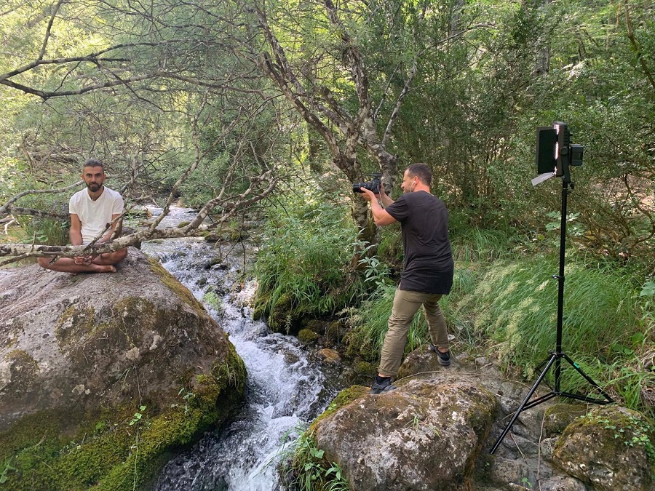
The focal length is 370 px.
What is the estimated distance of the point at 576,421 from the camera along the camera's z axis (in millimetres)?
2467

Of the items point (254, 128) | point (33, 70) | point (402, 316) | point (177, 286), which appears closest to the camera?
point (402, 316)

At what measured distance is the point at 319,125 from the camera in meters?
4.48

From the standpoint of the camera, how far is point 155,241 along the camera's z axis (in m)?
8.25

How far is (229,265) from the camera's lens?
23.4 feet

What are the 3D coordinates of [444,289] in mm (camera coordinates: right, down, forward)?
(955, 357, 3031)

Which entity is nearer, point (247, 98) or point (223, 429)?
point (223, 429)

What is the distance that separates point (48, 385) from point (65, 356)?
22cm

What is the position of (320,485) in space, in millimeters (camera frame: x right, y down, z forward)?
(-46, 1607, 2480)

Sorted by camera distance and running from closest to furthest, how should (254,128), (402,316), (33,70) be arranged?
1. (402,316)
2. (33,70)
3. (254,128)

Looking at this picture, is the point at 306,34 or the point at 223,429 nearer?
the point at 223,429

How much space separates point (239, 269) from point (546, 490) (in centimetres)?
493

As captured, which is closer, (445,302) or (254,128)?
(445,302)

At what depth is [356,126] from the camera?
457cm

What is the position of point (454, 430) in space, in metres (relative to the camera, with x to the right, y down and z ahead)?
(0.84, 1.22, 2.44)

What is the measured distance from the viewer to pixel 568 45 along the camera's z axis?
5.46 metres

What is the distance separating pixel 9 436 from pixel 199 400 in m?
1.29

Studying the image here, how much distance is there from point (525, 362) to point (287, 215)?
11.4ft

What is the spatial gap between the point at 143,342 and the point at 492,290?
3.61 meters

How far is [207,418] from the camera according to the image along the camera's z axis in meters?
3.19

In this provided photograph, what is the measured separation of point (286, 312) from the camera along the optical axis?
520 centimetres

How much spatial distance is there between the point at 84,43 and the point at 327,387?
5.87m

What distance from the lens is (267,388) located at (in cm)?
398
